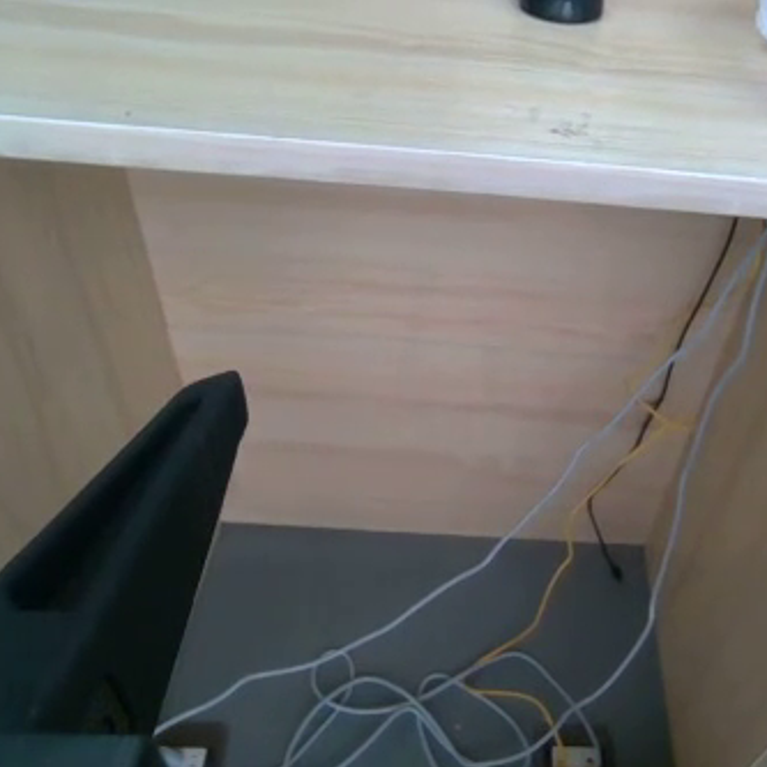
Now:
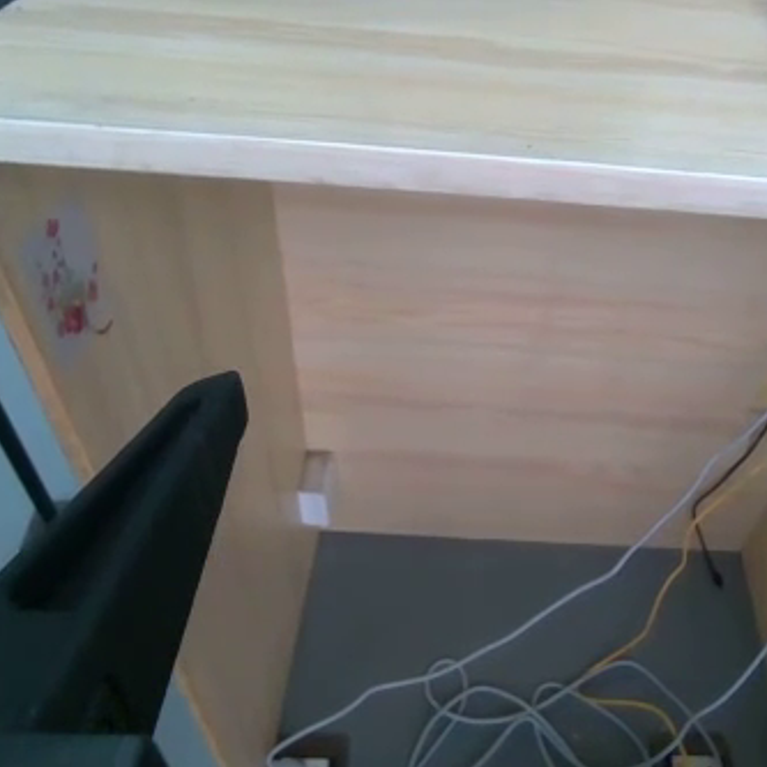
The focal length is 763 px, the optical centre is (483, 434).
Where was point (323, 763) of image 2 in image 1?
[200, 752]
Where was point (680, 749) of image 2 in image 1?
[556, 739]
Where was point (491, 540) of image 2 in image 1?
[390, 532]
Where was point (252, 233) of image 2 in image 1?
[92, 220]
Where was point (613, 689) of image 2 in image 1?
[497, 680]
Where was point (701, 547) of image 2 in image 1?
[597, 539]
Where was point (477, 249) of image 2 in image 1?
[336, 239]
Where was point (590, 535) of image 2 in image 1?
[490, 528]
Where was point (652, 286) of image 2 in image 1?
[515, 276]
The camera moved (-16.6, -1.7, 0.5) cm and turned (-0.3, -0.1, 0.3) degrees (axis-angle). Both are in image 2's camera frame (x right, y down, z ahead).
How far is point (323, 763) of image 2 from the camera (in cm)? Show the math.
Match in image 1: (200, 752)
Lens distortion: small
Corrected for the turn = (200, 752) rotated by (0.3, 0.1, -0.3) degrees = (204, 749)
Parallax in x = 204 - 323 = -119 px
Pixels from centre = 204 - 483 = -279 px
Depth = (focal length * move right - pixels from centre * move ahead) / parallax = (763 * (-16.6) - (-279) * 0.5) / (-119) = (-12665.8 - (-139.5)) / (-119) = -12526.3 / (-119) = 105.3 cm
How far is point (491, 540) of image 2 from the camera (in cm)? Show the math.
Match in image 1: (390, 532)
Lens distortion: small
Corrected for the turn = (390, 532) rotated by (0.3, 0.1, -0.3) degrees = (392, 528)
Parallax in x = 392 - 491 = -99 px
Pixels from centre = 392 - 483 = -91 px
Depth = (focal length * move right - pixels from centre * move ahead) / parallax = (763 * (-16.6) - (-91) * 0.5) / (-99) = (-12665.8 - (-45.5)) / (-99) = -12620.3 / (-99) = 127.5 cm
